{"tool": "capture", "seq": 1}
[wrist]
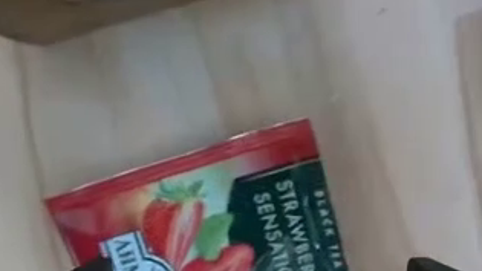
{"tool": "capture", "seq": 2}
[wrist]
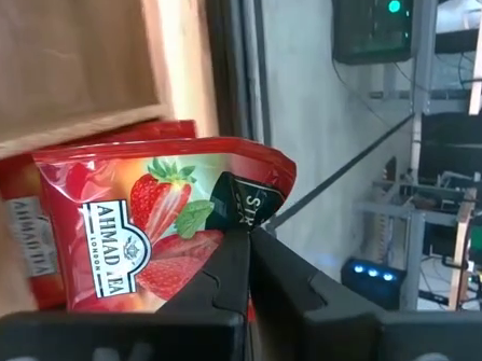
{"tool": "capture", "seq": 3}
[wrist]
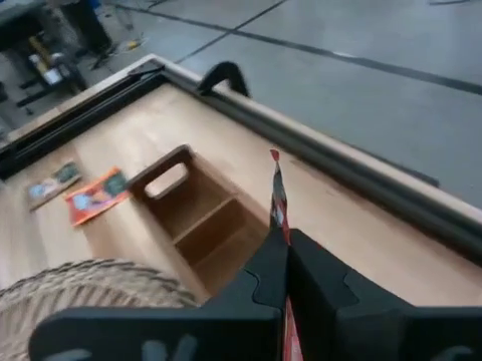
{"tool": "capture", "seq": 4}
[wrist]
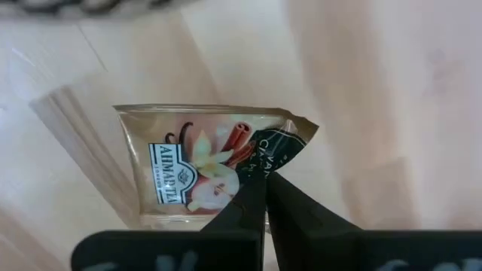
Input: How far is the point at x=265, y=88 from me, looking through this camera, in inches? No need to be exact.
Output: About 5 in.
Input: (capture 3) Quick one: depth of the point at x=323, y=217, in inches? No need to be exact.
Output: About 11 in.
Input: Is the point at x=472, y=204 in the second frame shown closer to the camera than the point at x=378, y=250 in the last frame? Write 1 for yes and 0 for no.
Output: 0
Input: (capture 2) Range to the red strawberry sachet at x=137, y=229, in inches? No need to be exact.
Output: About 4 in.
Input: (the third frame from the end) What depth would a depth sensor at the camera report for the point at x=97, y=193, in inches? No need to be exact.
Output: About 4 in.
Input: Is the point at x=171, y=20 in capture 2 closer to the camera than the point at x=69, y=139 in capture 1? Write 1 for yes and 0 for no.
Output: 0
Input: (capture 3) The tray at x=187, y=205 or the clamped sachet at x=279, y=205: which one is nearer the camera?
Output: The clamped sachet.
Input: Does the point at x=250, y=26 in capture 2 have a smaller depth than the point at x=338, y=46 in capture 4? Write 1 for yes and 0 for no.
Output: 0
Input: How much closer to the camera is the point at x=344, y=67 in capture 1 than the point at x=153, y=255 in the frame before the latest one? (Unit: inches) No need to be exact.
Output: 7 in.
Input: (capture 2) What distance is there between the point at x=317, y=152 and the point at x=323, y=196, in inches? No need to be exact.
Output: About 15 in.
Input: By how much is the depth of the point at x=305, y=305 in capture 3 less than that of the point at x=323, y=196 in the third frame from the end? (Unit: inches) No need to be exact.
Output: 99 in.
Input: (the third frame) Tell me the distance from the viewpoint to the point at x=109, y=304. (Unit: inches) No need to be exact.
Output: About 11 in.
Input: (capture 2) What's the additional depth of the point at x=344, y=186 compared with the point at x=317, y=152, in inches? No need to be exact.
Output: About 20 in.
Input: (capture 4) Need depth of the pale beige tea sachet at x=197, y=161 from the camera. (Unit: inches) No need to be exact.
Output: About 4 in.
